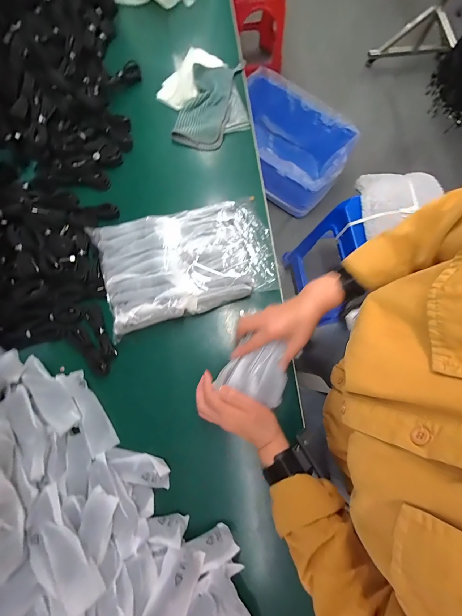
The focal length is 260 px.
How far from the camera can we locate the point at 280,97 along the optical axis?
1306mm

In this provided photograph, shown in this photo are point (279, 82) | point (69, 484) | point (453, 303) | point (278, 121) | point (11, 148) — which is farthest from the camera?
point (278, 121)

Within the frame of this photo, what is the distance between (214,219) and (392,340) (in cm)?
39.5

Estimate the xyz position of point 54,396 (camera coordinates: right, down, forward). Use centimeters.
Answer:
(-30.3, 15.1, 45.0)

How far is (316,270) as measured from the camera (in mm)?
1335

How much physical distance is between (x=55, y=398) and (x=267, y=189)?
1238 mm

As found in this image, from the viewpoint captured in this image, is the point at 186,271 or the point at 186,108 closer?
the point at 186,271

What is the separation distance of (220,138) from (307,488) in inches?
27.50

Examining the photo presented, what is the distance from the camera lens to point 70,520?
1.239 ft

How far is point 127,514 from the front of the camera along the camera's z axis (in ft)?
1.305

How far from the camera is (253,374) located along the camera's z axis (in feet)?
1.334

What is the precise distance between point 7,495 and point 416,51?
2.630 meters

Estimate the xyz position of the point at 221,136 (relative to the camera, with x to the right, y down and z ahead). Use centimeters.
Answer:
(-2.1, -39.8, 60.9)

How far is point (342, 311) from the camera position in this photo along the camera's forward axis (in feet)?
1.324

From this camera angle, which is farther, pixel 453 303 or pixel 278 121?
pixel 278 121

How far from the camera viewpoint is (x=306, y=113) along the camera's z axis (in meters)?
1.288

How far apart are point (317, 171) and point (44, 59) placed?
1301 mm

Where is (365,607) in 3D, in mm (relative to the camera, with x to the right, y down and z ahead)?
(125, 278, 244)

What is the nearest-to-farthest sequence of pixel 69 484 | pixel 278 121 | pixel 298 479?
pixel 298 479 < pixel 69 484 < pixel 278 121

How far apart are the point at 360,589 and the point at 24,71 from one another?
3.028 ft

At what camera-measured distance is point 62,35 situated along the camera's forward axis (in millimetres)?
588

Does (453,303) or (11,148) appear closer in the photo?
(453,303)

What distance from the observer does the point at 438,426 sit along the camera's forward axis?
0.591ft
